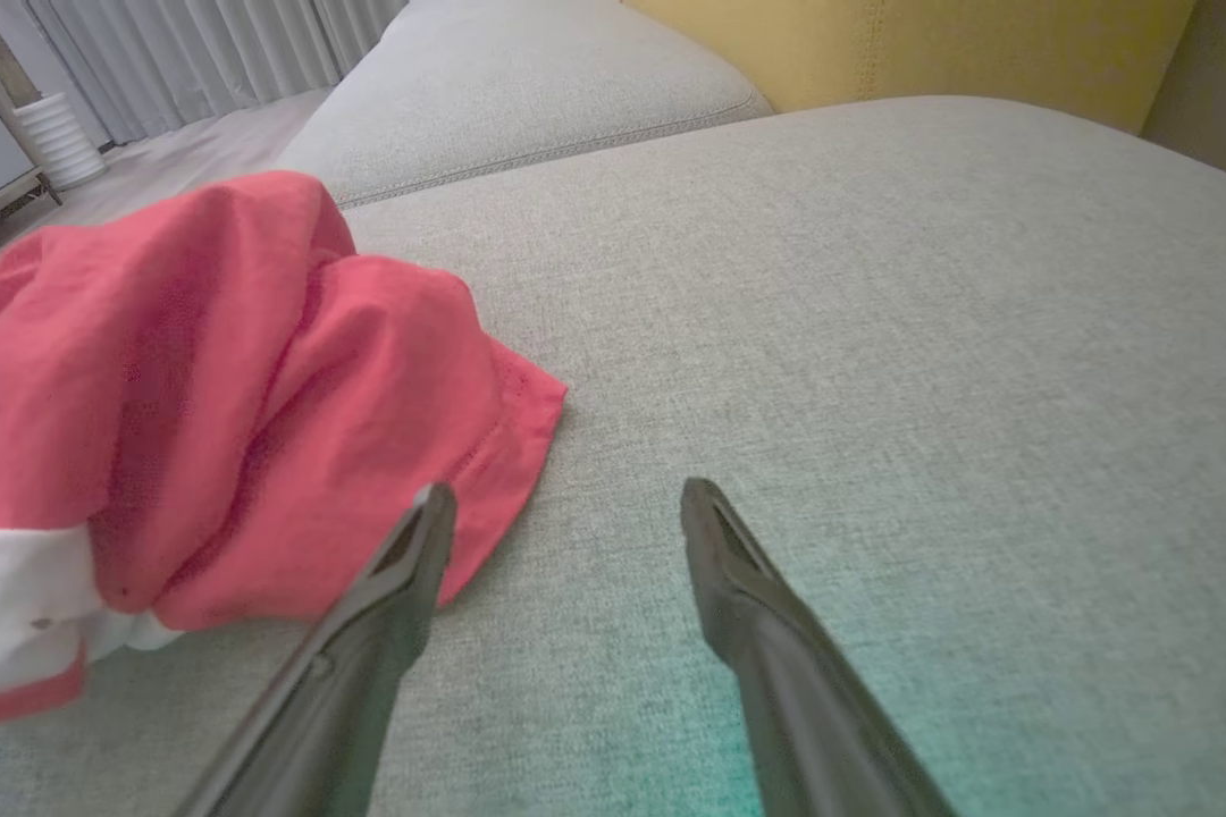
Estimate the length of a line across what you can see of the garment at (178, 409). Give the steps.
True span ≈ 9.7 cm
Edges: (127, 216), (234, 620)
Span in the image = √((234 − 127)² + (620 − 216)²) = 418 px
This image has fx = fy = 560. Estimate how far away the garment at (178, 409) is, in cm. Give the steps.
Depth = focal length × true span / span in the image = 560 × 9.7 / 418 = 13.0 cm
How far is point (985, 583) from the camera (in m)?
0.120
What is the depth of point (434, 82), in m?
0.644
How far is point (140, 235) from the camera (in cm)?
12.0
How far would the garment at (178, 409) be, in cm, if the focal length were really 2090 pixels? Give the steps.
Depth = focal length × true span / span in the image = 2090 × 9.7 / 418 = 48.5 cm
